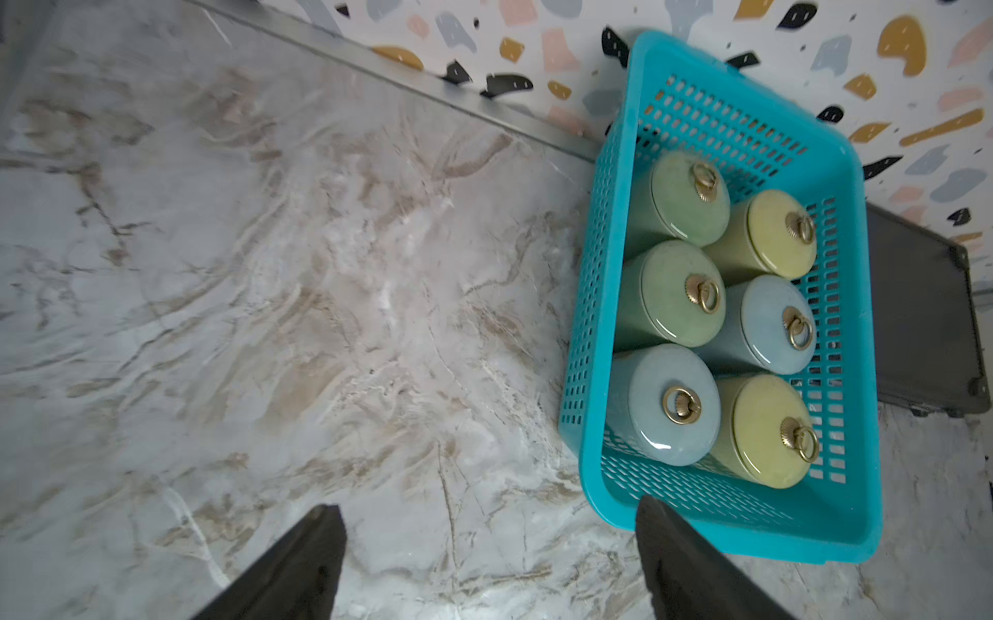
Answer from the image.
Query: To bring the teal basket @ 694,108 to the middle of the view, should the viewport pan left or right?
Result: Right.
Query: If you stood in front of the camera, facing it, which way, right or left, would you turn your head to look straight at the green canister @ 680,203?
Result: Left.
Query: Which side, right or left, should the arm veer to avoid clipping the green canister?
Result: Left.
